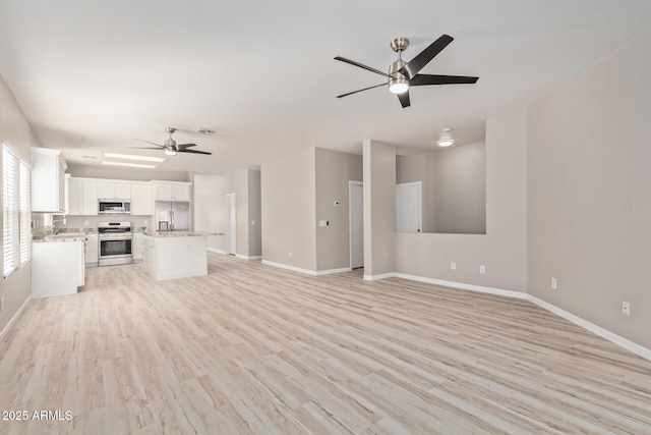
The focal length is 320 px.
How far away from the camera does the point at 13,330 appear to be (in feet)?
11.3

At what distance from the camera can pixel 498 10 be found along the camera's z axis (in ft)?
7.57

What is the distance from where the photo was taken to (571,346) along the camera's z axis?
294 centimetres

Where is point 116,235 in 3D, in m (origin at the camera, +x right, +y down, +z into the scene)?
(-5.48, 0.48, 8.32)

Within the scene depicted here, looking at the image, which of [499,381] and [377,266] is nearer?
[499,381]

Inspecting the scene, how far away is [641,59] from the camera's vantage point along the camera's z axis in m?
2.68

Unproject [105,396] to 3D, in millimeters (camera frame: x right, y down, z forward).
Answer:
(-1489, 1211, 2146)

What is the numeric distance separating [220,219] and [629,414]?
11230mm

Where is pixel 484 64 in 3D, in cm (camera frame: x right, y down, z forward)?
(157, -150, 312)

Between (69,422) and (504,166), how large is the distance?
18.1 ft

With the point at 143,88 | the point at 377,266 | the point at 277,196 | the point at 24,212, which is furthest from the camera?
the point at 277,196

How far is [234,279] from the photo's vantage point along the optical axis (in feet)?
20.6

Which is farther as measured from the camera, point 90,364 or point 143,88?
point 143,88

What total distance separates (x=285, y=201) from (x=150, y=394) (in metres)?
5.60

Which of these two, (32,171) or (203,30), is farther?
(32,171)

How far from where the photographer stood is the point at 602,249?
316 centimetres

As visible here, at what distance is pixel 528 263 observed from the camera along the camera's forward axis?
4.56 meters

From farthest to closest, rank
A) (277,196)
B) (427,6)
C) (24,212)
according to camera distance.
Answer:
(277,196), (24,212), (427,6)

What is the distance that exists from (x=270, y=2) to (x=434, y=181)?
605 cm

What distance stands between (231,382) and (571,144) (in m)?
4.25

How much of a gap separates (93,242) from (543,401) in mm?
9548

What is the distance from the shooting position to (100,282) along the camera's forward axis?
242 inches

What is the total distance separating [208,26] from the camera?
2.47m
